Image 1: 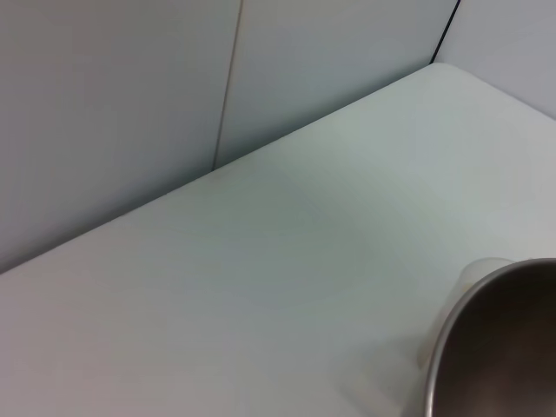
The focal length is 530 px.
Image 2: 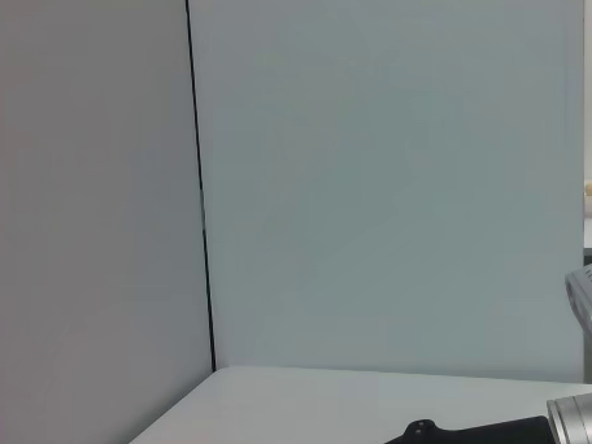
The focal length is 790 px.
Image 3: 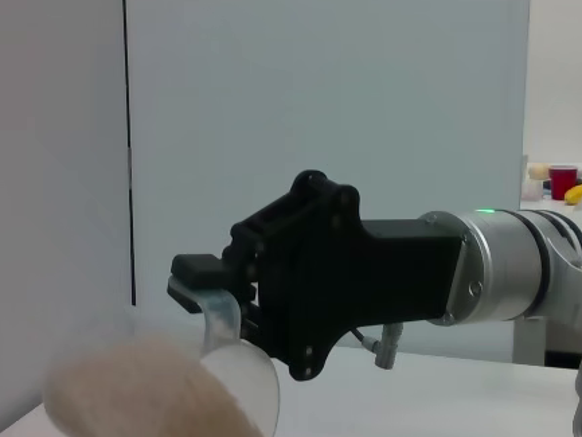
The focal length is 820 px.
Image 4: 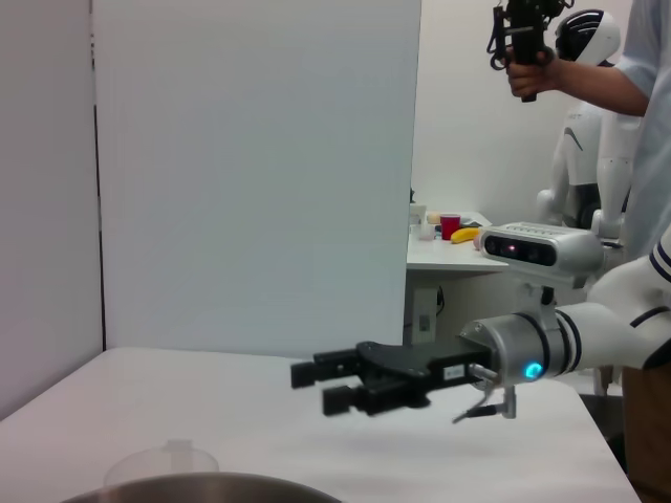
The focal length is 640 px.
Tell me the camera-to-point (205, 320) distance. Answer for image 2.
879 mm
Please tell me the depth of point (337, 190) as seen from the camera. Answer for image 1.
477 mm
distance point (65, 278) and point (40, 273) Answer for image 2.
32 mm
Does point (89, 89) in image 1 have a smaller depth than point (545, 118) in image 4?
yes
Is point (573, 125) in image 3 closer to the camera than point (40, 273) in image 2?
no
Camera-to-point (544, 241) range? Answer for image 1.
482 mm
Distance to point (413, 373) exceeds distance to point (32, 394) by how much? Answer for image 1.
56 mm
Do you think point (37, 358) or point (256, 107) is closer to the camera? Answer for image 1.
point (37, 358)
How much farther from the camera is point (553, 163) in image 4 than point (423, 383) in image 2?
1390 mm
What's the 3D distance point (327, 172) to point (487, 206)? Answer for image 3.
158 mm
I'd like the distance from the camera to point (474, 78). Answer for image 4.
2305 mm
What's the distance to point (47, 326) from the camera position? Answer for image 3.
722 mm
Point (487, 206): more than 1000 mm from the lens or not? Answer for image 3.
no
